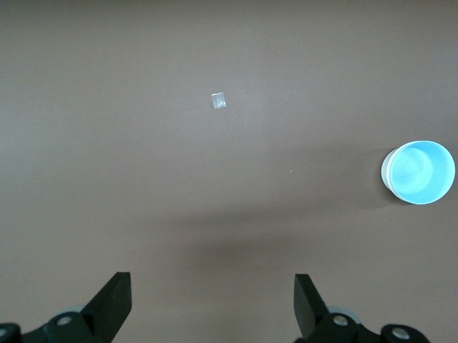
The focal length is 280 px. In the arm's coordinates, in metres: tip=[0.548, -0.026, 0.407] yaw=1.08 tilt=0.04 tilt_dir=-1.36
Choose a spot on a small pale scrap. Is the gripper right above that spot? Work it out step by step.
Small pale scrap: at (218, 98)
Spot straight below the gripper: (233, 182)
Gap right in the image ~ -0.025 m
Gap up in the image ~ 0.167 m
Image right, in the arm's axes = (cos(yaw), sin(yaw)) = (cos(1.08), sin(1.08)) = (0.471, 0.882)
Image up, in the arm's axes = (-sin(yaw), cos(yaw)) = (-0.882, 0.471)
Move = gap right * image right + gap up * image up = -0.025 * (0.471, 0.882) + 0.167 * (-0.882, 0.471) = (-0.159, 0.057) m
Target = tip + move = (0.548, -0.026) + (-0.159, 0.057) = (0.389, 0.031) m
Length of the move = sqrt((-0.159)**2 + 0.057**2) = 0.169 m
Lined up (within 0.02 m)? 0.169 >= 0.02, so no
